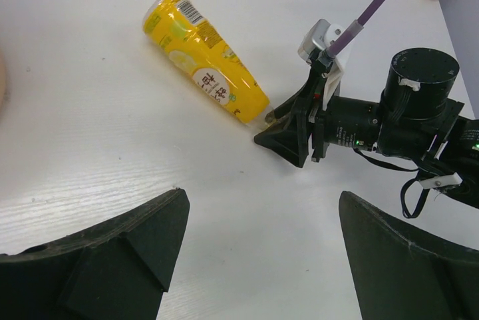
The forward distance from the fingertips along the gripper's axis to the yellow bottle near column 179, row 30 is 242 mm.
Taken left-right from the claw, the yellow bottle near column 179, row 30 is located 103 mm to the left.
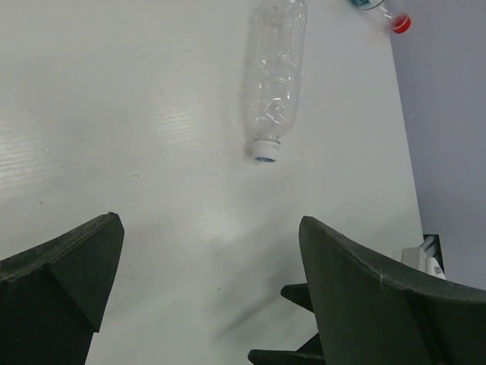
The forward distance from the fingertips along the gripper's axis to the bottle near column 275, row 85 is 266 mm.
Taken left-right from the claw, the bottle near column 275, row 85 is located 69 mm to the right.
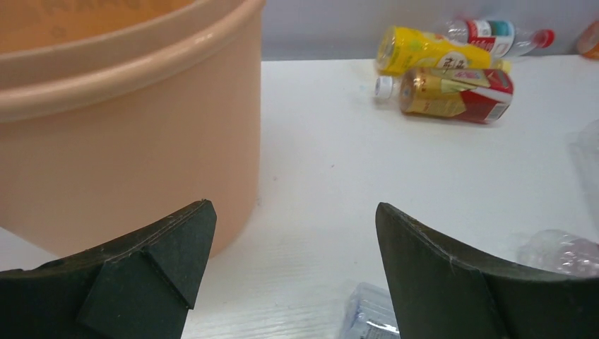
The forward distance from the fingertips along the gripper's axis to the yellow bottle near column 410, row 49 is 359 mm.
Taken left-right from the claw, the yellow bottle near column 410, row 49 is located 163 mm to the right.
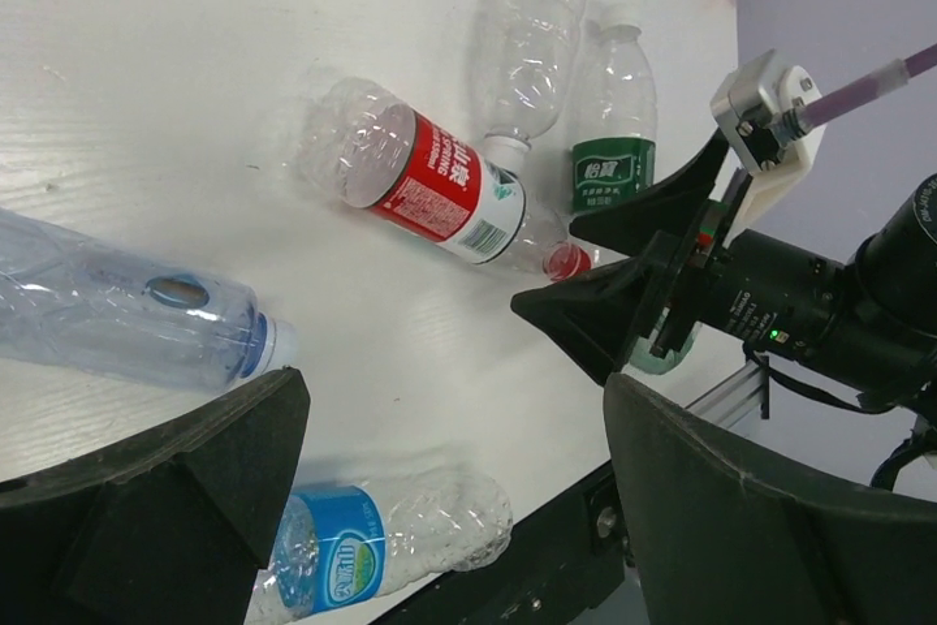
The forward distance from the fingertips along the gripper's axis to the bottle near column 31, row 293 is 56 mm.
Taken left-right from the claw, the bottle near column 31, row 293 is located 161 mm to the left.
